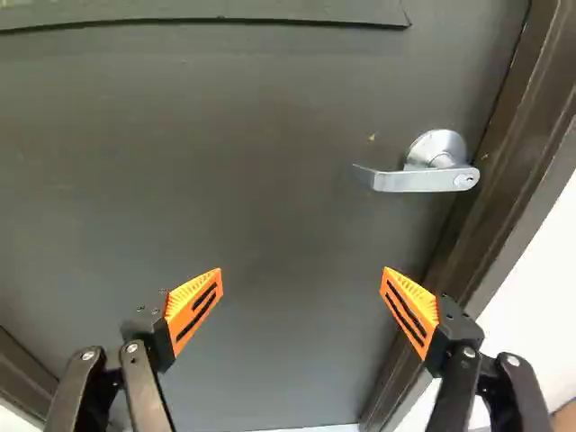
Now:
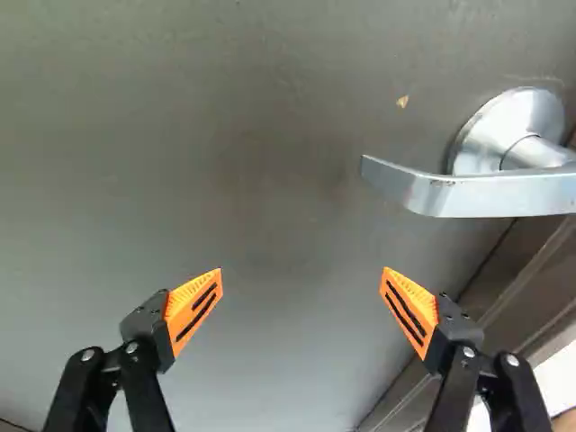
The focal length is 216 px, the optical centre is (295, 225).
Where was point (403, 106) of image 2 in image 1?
[372, 140]
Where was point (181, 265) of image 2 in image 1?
[243, 228]
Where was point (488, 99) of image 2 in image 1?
[419, 135]
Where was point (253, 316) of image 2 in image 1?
[281, 271]
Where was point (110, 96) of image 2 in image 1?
[229, 132]
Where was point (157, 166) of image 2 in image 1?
[243, 166]
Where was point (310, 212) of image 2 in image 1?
[322, 196]
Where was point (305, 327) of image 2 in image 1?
[316, 284]
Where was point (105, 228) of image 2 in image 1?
[206, 201]
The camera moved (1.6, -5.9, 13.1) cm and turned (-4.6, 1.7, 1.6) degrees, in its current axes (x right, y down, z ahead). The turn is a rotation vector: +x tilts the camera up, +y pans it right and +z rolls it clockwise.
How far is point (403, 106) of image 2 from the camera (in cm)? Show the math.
In image 1: (372, 140)
Lens distortion: small
With the camera's turn undone = (372, 140) rotated by (4.6, -1.7, -1.6) degrees = (365, 118)
Disparity in x = 365 - 403 = -38 px
Pixels from centre = 365 - 295 = 70 px
Depth = (focal length * move right - pixels from centre * move ahead) / disparity = (216 * 1.6 - 70 * 13.1) / (-38) = (345.6 - 917) / (-38) = -571.4 / (-38) = 15.0 cm
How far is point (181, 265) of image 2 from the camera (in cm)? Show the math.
In image 1: (243, 228)
Lens distortion: small
With the camera's turn undone = (243, 228) rotated by (4.6, -1.7, -1.6) degrees = (236, 212)
Disparity in x = 236 - 181 = 55 px
Pixels from centre = 236 - 295 = -59 px
Depth = (focal length * move right - pixels from centre * move ahead) / disparity = (216 * 1.6 - (-59) * 13.1) / 55 = (345.6 - (-772.9)) / 55 = 1118.5 / 55 = 20.3 cm
